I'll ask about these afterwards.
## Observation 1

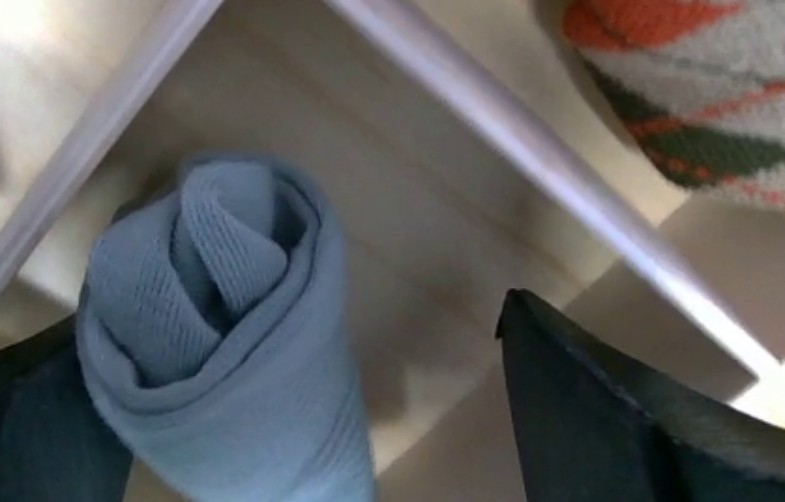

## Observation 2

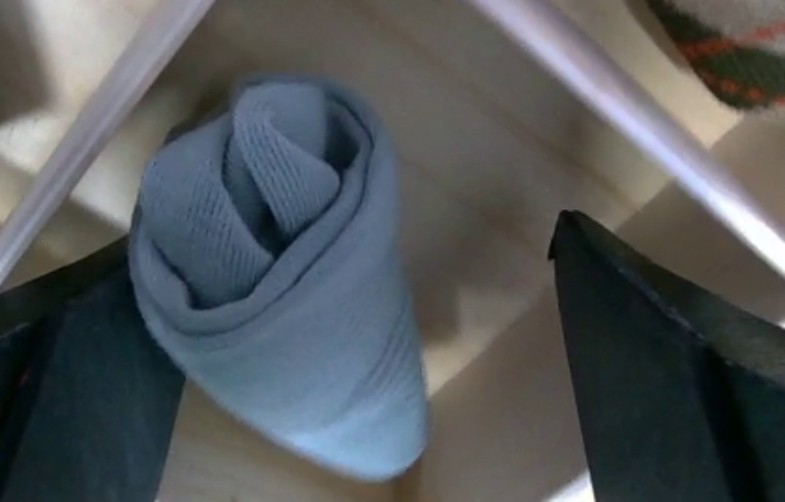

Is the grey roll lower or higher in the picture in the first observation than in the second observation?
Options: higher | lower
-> lower
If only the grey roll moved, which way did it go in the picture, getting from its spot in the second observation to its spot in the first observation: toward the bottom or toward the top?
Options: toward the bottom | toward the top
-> toward the bottom
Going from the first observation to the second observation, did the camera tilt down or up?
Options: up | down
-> down
